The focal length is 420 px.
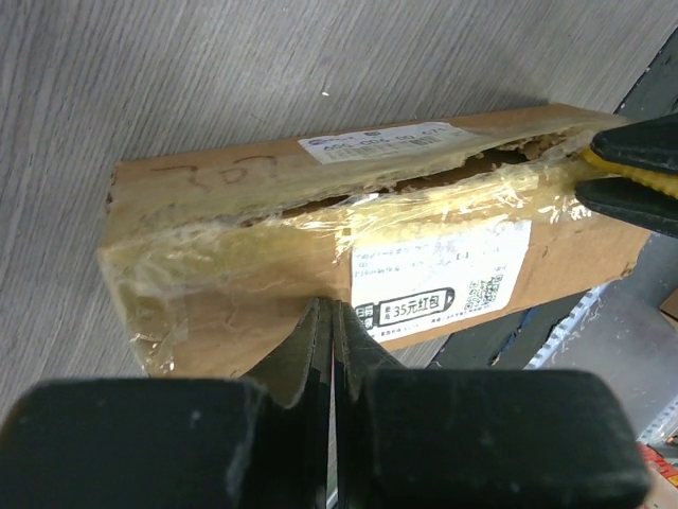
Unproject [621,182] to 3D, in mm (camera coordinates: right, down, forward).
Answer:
(106, -28, 155)

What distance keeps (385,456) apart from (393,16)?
19.1 centimetres

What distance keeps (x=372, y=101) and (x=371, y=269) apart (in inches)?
3.58

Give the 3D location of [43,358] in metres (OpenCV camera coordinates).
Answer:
(-0.140, 0.048, 0.194)

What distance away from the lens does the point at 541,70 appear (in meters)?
0.222

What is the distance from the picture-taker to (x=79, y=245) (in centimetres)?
17.6

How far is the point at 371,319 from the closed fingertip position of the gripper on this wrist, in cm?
1.8

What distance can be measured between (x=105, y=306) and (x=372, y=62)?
0.167m

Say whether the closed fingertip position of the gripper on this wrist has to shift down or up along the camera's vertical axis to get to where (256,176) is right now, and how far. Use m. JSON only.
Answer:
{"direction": "up", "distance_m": 0.046}

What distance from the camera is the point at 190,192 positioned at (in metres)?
0.137

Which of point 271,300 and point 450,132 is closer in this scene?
point 271,300

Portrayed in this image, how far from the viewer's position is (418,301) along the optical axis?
6.38 inches

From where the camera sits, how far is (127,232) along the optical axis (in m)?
0.117

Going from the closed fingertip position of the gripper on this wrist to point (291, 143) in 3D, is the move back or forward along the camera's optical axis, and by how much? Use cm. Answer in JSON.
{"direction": "forward", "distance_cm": 2.9}

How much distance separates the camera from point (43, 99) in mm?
147

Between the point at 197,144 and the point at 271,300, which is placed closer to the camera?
the point at 271,300

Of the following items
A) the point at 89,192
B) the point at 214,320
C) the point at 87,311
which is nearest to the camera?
the point at 214,320

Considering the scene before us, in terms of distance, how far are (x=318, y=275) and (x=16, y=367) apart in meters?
0.159

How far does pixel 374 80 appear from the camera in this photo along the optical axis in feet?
0.623

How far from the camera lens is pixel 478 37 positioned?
199mm

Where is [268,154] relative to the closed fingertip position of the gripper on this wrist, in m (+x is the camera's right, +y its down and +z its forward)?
(-0.025, -0.059, 0.017)

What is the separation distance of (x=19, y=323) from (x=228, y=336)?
4.49 inches

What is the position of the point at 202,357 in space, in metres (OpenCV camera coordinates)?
(-0.045, 0.033, 0.137)

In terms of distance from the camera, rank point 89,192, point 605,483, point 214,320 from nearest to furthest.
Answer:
point 605,483
point 214,320
point 89,192

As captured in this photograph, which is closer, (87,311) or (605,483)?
(605,483)

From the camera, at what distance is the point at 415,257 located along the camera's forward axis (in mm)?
151

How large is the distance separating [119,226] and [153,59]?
7.3cm
